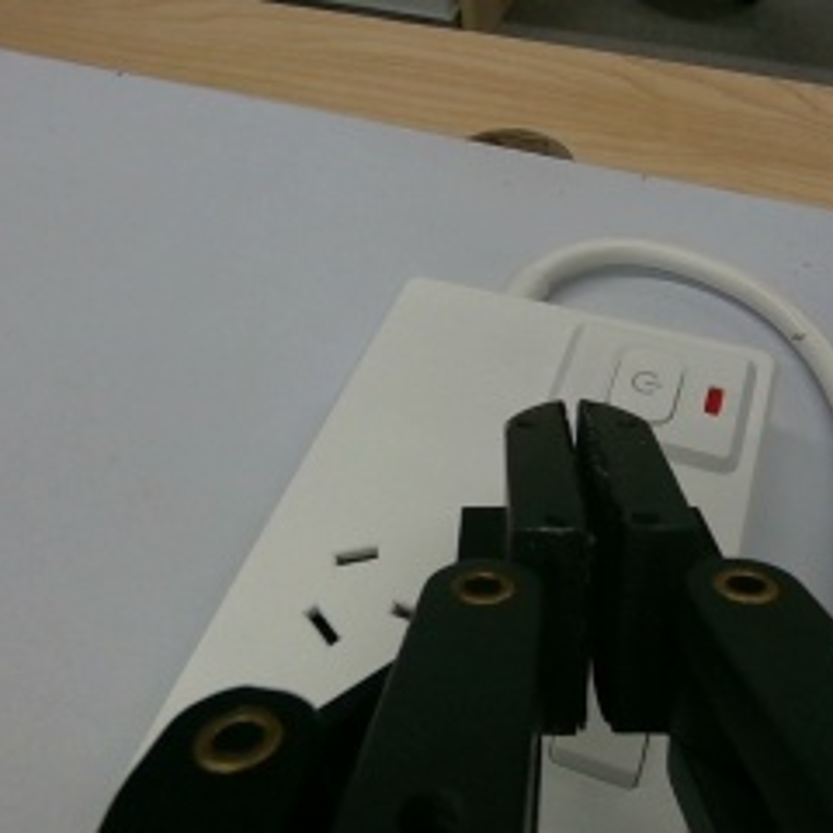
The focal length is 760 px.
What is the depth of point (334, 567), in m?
0.137
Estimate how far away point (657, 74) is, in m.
0.304
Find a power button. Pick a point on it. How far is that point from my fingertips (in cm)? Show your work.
Where the fingertips would meet: at (565, 459), depth ≈ 11.2 cm
Power button: at (650, 373), depth ≈ 15.6 cm
Ahead = object depth − fingertip depth = 15.6 − 11.2 = 4.4 cm
Right of the fingertips ≈ 2.1 cm
Down from the fingertips ≈ -1.5 cm
Straight-line distance = √(ahead² + right² + down²) = √(4.4² + 2.1² + (-1.5)²) = 5.1 cm
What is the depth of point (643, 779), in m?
0.114
